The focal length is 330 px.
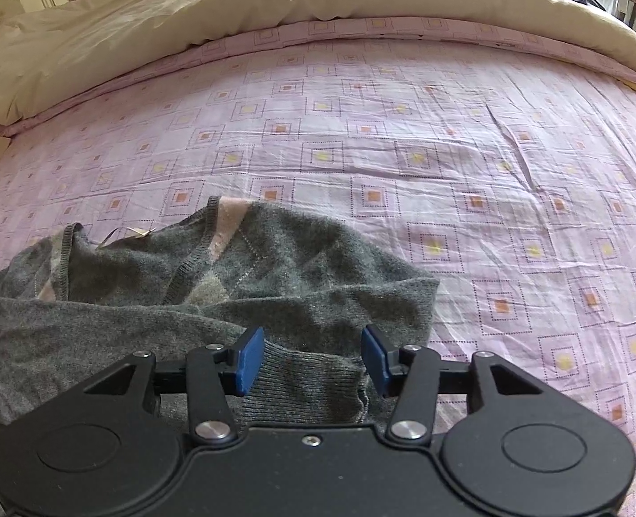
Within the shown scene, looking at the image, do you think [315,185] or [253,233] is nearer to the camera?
[253,233]

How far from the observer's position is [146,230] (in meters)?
0.251

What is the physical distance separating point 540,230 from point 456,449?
0.234 m

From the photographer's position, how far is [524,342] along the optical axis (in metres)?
0.180

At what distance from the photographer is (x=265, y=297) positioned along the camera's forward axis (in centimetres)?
20.6

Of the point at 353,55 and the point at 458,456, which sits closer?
the point at 458,456

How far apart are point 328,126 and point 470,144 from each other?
5.36 inches

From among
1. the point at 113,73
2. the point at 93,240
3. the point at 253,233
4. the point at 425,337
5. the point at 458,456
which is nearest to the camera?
the point at 458,456

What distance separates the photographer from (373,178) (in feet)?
0.855

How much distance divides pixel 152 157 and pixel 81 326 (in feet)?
0.646

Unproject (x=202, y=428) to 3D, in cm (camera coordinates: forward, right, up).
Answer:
(5.7, -2.3, -3.4)

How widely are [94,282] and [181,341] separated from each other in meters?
0.117

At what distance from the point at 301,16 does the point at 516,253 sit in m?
0.442

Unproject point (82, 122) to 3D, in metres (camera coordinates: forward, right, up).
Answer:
(0.410, -0.385, 0.223)

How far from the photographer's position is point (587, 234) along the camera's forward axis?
21.1 cm

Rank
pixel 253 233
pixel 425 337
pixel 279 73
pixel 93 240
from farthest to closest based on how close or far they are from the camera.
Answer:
pixel 279 73
pixel 93 240
pixel 253 233
pixel 425 337

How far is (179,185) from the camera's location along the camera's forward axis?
0.283m

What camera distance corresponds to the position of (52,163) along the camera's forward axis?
1.184 feet

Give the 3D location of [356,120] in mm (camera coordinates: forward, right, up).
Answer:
(304, 38, 135)

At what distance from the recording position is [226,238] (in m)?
0.237

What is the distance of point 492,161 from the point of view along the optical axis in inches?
10.21

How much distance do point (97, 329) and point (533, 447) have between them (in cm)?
25.0

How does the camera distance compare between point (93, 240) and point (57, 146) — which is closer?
point (93, 240)
